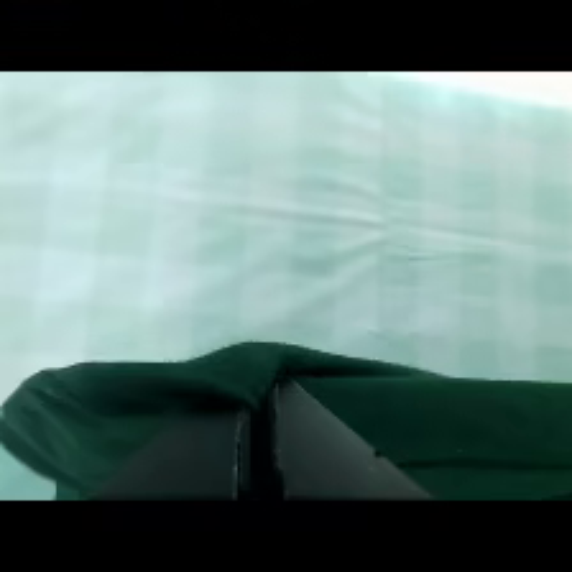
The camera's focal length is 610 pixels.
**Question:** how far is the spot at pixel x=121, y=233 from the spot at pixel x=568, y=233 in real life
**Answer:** 40 cm

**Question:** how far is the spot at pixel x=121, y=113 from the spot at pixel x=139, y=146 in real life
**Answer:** 3 cm

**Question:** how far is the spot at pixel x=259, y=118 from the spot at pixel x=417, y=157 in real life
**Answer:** 14 cm

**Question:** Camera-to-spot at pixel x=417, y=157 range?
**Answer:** 54 cm

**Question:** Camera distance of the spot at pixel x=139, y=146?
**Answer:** 48 cm

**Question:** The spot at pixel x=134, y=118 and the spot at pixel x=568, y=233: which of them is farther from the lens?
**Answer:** the spot at pixel x=568, y=233

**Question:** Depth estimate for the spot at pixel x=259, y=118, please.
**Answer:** 51 cm

